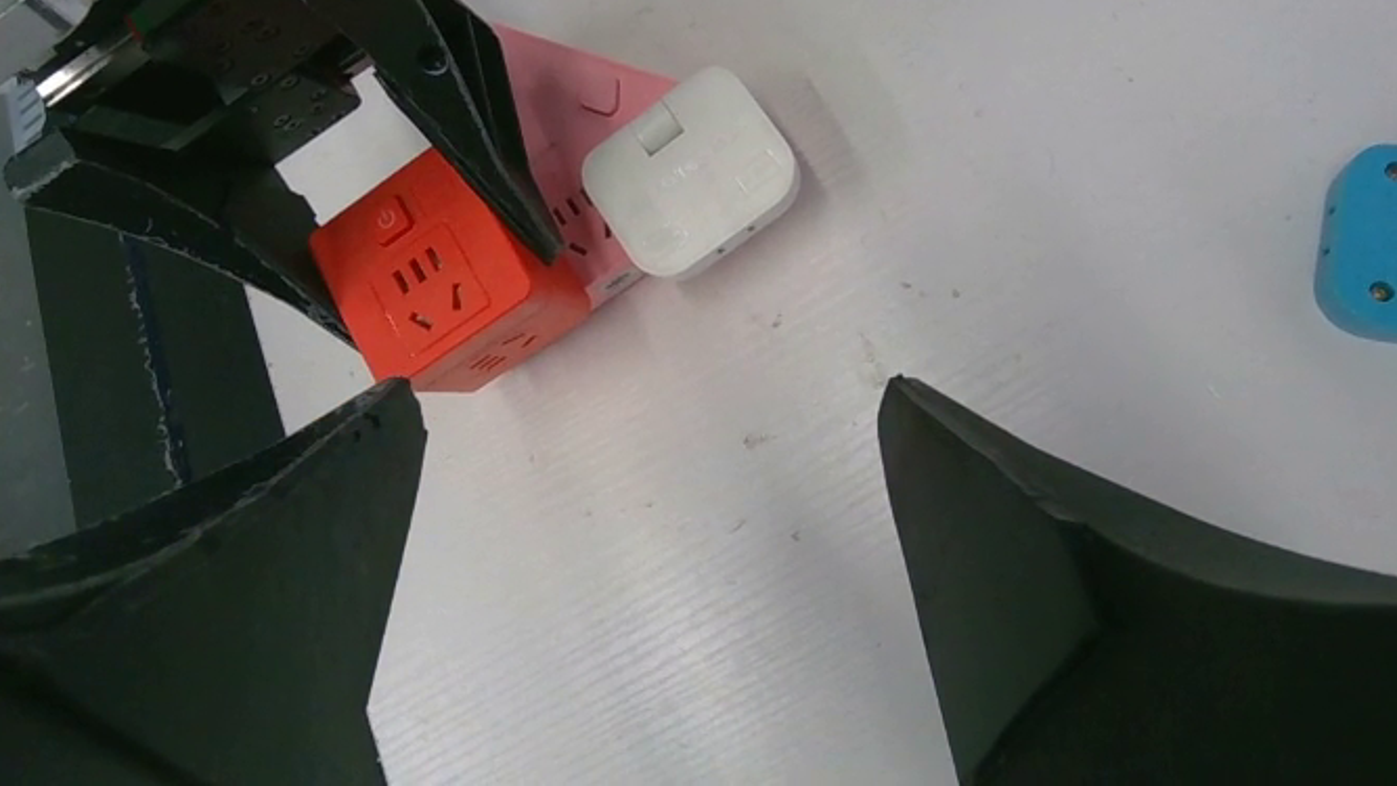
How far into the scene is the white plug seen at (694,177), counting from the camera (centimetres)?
30.8 cm.

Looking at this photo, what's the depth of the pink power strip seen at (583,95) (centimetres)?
34.1 cm.

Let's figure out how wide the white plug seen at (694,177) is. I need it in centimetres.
6.4 cm.

